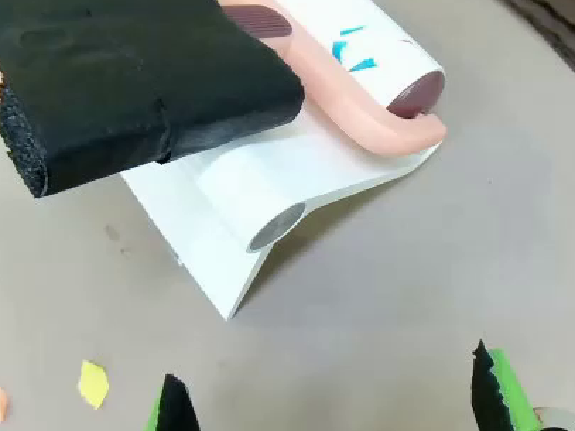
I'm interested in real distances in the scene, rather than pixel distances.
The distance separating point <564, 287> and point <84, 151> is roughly 211 millimeters.
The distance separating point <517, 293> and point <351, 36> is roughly 137 millimeters.
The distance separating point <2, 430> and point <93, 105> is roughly 250 millimeters.
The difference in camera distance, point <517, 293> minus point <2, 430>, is -41 millimeters.
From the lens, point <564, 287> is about 214 millimeters away.
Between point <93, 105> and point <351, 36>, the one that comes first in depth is point <93, 105>.
